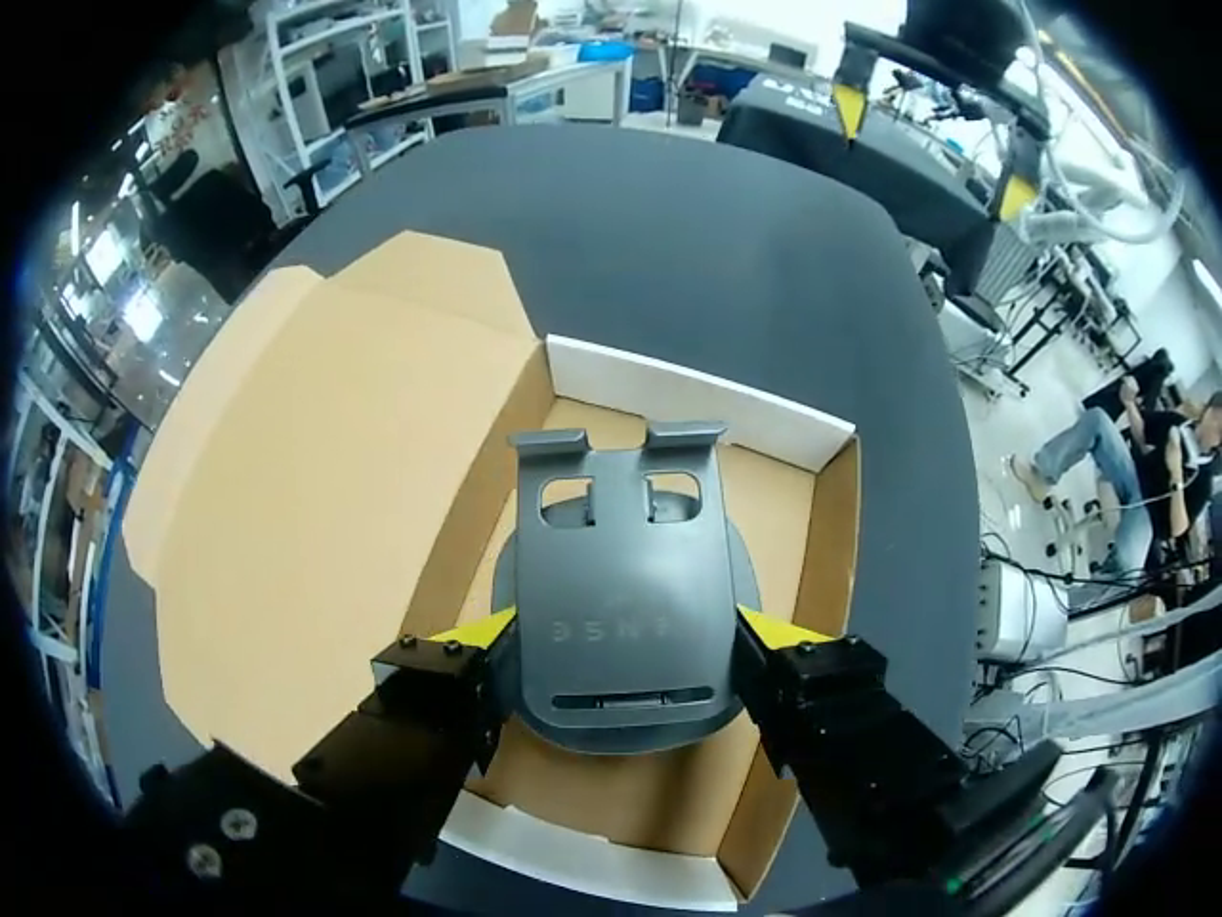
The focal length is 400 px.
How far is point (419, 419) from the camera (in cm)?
14.0
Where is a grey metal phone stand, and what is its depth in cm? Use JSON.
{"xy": [621, 595], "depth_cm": 10.6}
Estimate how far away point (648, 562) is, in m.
0.11
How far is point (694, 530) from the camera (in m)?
0.11
